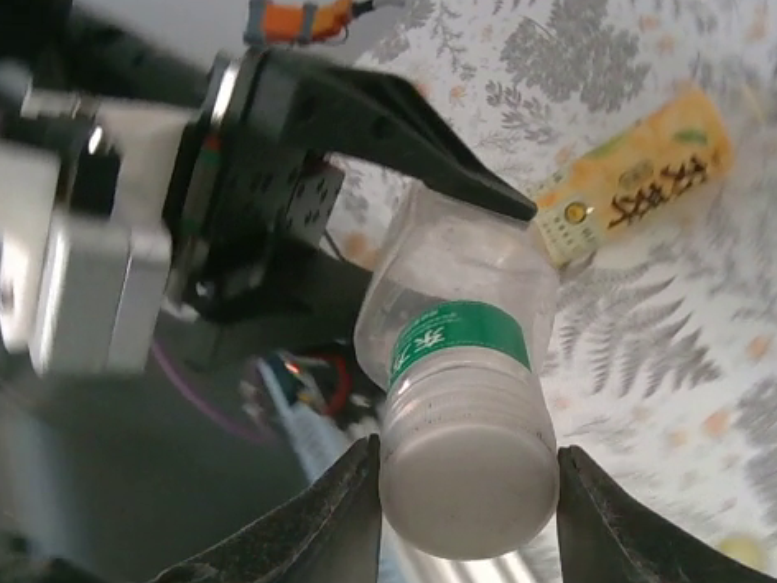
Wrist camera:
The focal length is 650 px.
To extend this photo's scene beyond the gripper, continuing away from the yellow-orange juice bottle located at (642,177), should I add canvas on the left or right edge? left
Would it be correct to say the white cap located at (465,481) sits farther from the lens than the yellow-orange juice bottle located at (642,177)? no
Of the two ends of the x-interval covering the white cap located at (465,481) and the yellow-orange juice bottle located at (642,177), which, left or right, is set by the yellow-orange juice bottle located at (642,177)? right
